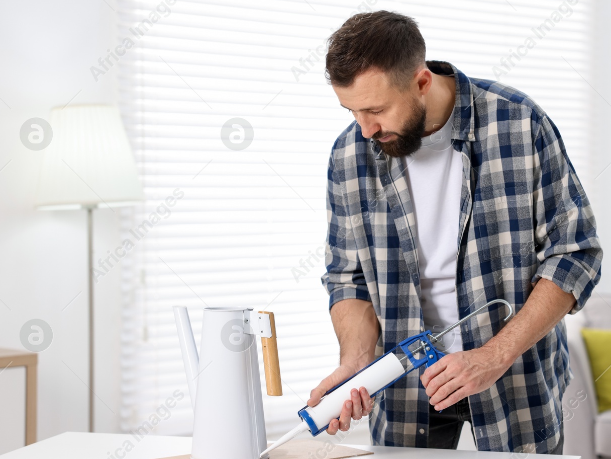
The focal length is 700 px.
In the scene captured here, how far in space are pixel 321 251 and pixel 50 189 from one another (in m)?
1.22

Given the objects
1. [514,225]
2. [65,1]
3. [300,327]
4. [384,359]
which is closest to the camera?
[384,359]

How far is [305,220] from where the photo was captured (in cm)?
315

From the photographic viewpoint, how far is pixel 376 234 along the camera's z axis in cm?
157

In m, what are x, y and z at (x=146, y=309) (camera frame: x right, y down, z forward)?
(-0.63, 0.32, 2.80)

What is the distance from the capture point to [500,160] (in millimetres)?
1460

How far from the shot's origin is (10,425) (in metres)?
2.14

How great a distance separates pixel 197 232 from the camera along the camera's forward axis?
2.89 meters

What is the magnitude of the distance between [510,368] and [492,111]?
0.55 m

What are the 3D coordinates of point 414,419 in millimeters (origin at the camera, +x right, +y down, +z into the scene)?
(239, 417, 1524)

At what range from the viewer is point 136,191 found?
95.7 inches

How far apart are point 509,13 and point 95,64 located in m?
2.32

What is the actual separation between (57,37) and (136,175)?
648 millimetres

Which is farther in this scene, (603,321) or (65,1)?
(603,321)

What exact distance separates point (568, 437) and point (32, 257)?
230cm

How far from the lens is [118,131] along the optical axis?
2.45 meters

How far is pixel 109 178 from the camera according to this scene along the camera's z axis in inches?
94.0

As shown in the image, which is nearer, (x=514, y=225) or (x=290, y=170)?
(x=514, y=225)

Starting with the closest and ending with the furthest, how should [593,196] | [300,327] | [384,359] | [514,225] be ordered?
[384,359], [514,225], [300,327], [593,196]

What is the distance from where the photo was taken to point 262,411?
1.23 m

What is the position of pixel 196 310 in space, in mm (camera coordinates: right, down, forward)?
(-446, 332, 2900)

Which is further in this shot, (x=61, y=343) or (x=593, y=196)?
(x=593, y=196)

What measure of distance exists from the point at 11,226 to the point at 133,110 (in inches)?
24.9
